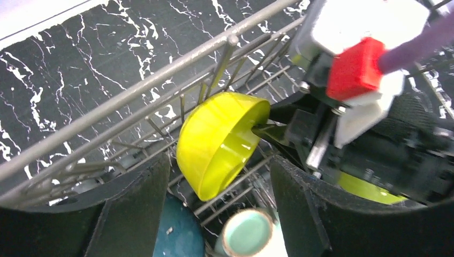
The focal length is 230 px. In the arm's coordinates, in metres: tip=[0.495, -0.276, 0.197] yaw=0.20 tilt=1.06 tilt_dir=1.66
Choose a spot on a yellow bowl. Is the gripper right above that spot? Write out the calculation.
Yellow bowl: pixel (218, 141)
Going straight down, the gripper lands at: (209, 160)
Gap right in the picture ≈ 0.006 m
Gap up in the picture ≈ 0.015 m
Picture right, in the arm's axes = (cos(yaw), sin(yaw)) = (cos(0.20), sin(0.20)) = (0.980, 0.199)
Picture up, in the arm's axes = (-sin(yaw), cos(yaw)) = (-0.199, 0.980)
Move = gap right × picture right + gap up × picture up = 0.006 × (0.980, 0.199) + 0.015 × (-0.199, 0.980) = (0.003, 0.016) m
Target = tip + move = (0.495, -0.276) + (0.003, 0.016) = (0.498, -0.260) m
Length of the move = √(0.003² + 0.016²) = 0.016 m
Lined up (within 0.02 m)? 0.016 < 0.02, so yes
